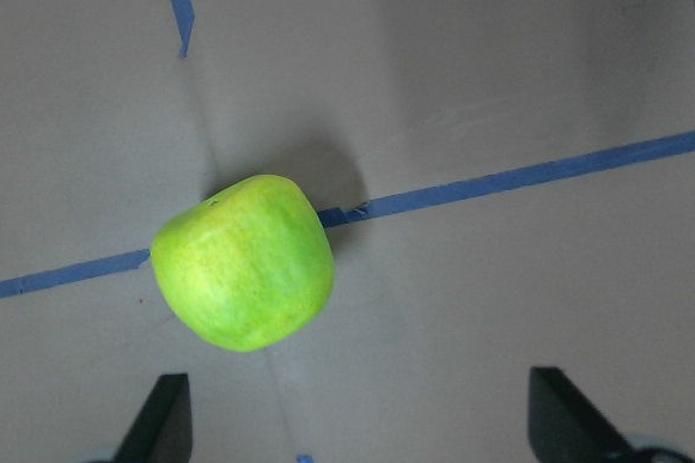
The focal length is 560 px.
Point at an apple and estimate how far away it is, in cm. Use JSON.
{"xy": [242, 262], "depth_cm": 23.4}
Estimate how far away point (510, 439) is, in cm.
31.0
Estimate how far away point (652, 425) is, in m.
0.299
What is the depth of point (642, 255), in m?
0.281
